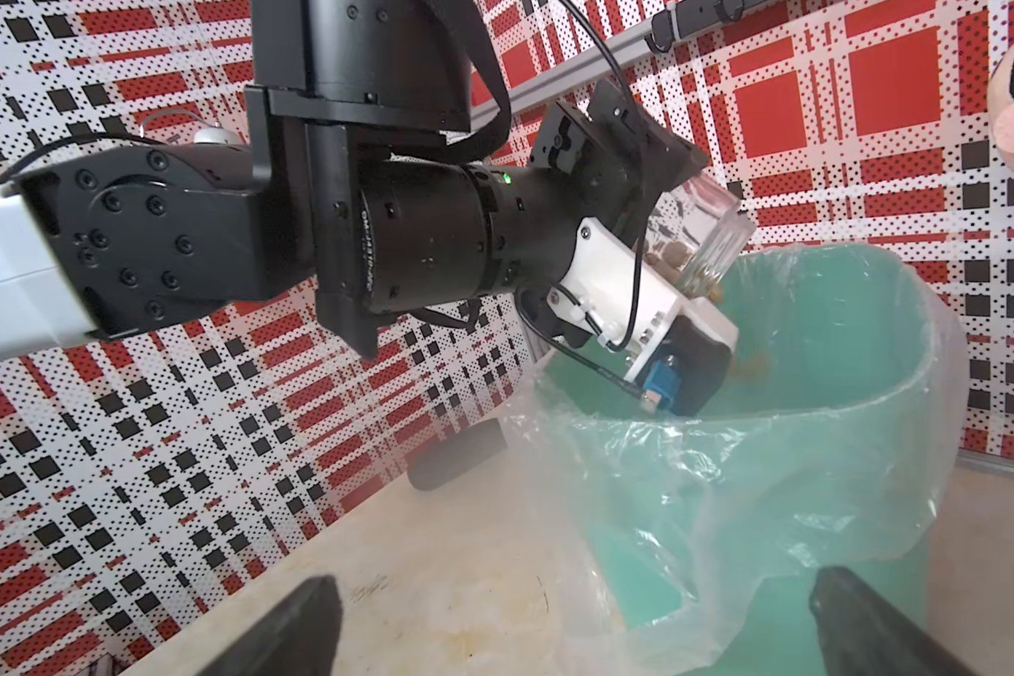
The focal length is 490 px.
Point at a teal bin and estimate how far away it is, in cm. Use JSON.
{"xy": [709, 508], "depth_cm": 20.6}
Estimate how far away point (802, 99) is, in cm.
49.1
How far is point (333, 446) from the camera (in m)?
0.778
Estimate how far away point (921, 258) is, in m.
0.486
